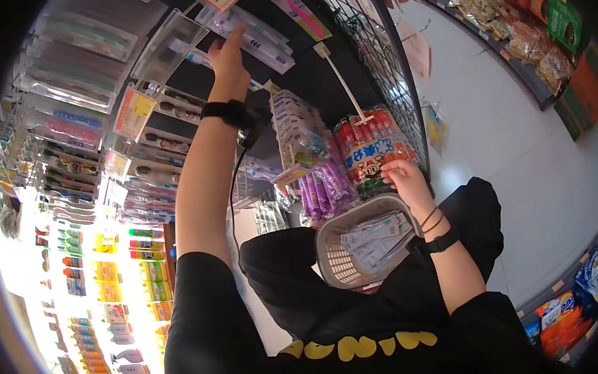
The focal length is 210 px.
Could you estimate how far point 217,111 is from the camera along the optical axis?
26.6 centimetres

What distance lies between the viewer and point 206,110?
0.268 m

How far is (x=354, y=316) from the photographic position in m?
0.381

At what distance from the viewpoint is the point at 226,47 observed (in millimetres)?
249

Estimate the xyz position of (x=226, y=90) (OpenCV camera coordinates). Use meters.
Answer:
(-0.103, -0.134, 0.260)

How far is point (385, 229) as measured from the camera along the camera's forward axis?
2.336 feet

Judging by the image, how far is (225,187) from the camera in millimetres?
278

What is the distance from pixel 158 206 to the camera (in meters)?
0.502

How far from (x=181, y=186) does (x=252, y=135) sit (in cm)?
13.2

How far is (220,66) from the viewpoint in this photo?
257 mm

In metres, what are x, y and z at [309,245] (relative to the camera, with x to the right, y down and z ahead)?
(0.039, 0.219, 0.761)

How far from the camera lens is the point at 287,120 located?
475 mm

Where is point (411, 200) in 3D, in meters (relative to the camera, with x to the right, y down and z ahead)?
(0.191, 0.024, 0.322)
